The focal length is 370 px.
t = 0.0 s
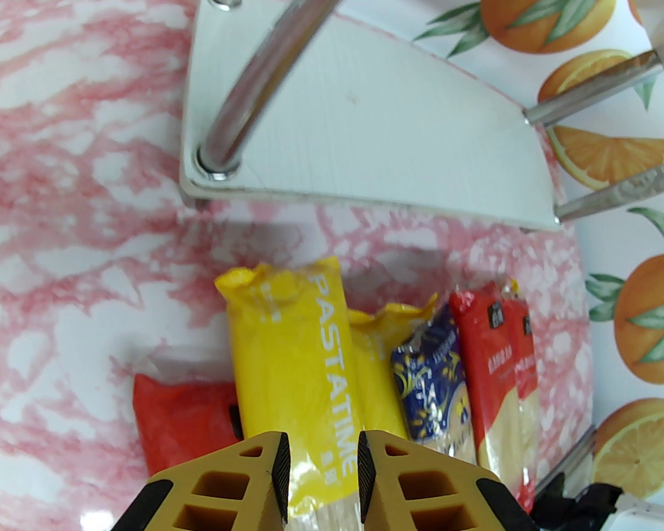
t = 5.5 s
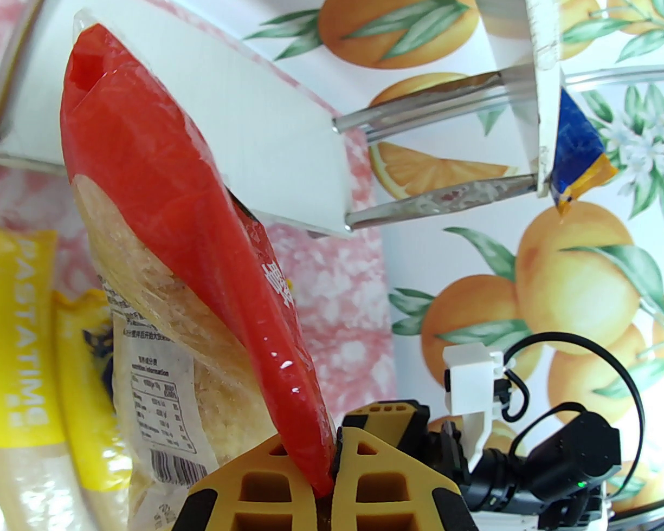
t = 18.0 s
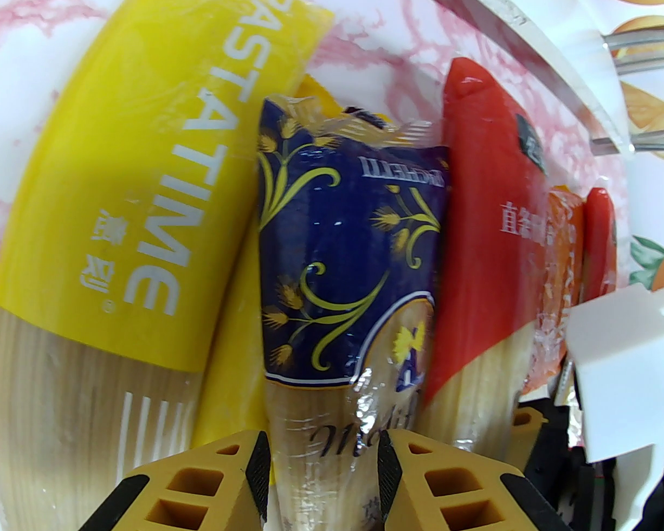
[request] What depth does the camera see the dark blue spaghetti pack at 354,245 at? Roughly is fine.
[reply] 10 cm
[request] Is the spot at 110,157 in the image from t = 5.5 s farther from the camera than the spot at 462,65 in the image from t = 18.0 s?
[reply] no
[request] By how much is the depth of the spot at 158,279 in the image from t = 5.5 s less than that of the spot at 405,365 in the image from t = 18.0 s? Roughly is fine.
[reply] 3 cm
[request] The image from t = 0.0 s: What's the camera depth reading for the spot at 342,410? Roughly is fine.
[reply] 21 cm
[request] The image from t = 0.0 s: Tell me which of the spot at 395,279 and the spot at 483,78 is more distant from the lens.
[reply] the spot at 483,78
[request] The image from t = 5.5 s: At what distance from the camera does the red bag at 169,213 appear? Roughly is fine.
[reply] 7 cm
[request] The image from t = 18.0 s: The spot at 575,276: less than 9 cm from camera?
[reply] no
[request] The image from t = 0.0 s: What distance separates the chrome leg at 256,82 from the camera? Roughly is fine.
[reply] 13 cm
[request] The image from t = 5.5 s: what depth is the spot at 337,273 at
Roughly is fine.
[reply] 61 cm
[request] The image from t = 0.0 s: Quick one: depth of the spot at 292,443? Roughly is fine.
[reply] 19 cm
